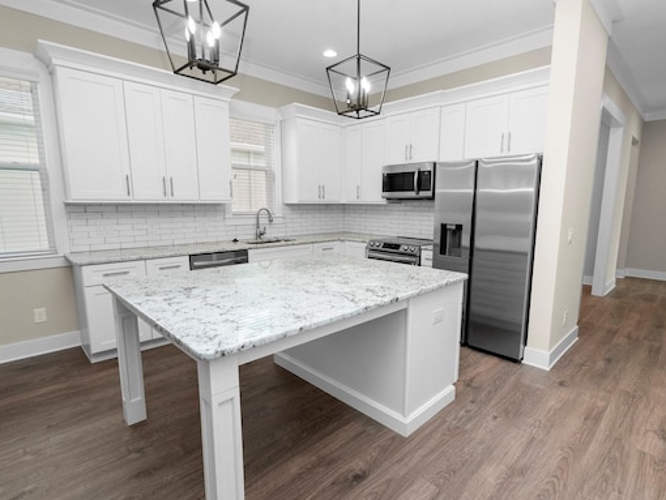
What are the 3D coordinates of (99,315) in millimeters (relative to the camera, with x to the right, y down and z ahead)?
(-1899, 544, 3150)

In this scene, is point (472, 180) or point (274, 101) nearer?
point (472, 180)

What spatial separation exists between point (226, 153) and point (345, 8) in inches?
71.7

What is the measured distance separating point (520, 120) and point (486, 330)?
6.44 feet

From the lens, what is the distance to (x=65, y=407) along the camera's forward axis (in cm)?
252

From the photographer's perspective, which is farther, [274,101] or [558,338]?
[274,101]

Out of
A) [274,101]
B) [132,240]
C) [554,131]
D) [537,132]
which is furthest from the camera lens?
[274,101]

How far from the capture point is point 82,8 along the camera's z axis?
11.1ft

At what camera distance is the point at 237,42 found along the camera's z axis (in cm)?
395

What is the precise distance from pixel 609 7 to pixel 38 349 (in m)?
5.56

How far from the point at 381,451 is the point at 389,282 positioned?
3.06 ft

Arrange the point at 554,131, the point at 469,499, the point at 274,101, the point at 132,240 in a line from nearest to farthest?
the point at 469,499, the point at 554,131, the point at 132,240, the point at 274,101

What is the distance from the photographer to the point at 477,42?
12.3 ft

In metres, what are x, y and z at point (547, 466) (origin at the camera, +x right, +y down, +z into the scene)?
(1.14, 1.15, 1.82)

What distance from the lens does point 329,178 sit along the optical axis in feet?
16.4

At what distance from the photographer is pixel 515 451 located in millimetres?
1946

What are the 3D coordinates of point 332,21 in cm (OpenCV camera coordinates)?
(1, -210, 347)

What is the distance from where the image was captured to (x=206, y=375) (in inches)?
48.4

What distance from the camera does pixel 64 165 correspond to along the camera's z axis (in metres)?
3.22

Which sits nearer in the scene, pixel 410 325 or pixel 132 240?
pixel 410 325

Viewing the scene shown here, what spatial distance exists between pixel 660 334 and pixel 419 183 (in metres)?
3.00

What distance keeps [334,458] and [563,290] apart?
2389 mm

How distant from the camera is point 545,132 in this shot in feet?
9.48
